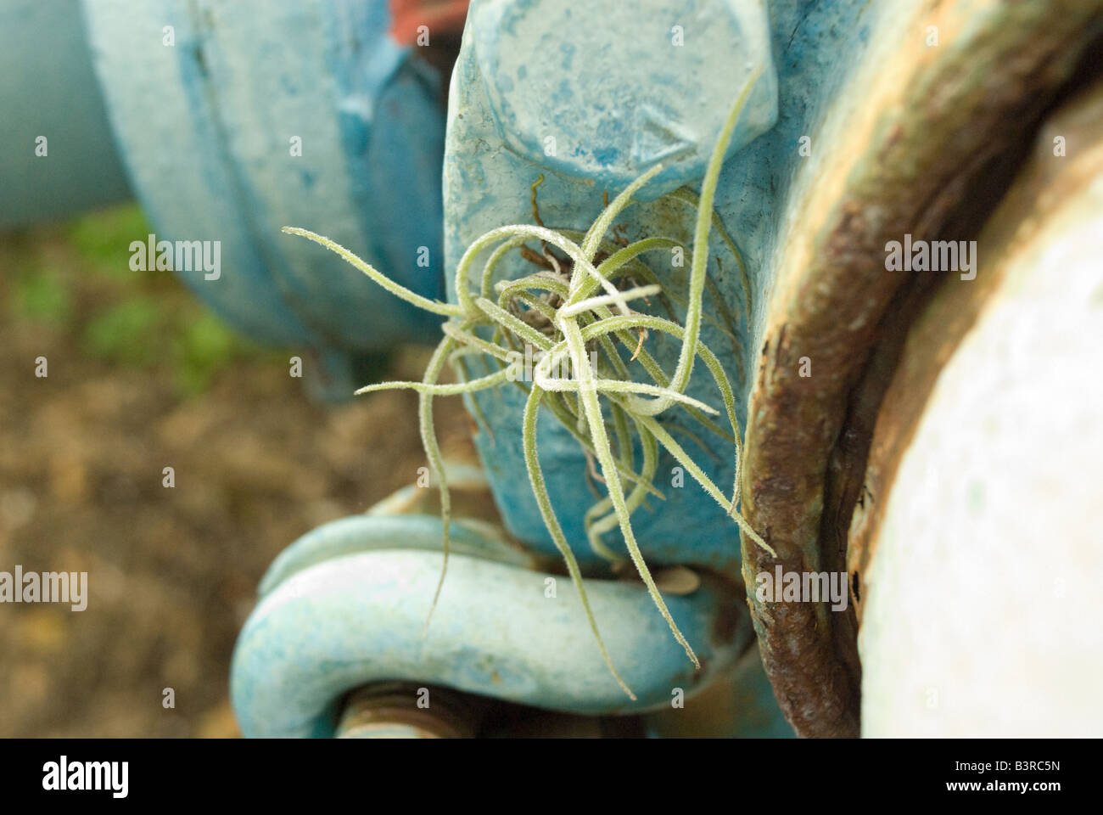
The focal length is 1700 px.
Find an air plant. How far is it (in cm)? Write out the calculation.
Pixel: (562, 337)
Edges: (535, 187), (632, 699)
Apparent size = sqrt((632 - 535)^2 + (699 - 187)^2) = 521 px
Physical size: about 7.2 cm
Depth = focal length * physical size / apparent size = 1700 * 7.2 / 521 = 23.5 cm
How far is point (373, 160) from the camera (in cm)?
30.5
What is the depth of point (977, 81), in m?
0.19
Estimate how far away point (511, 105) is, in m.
0.22
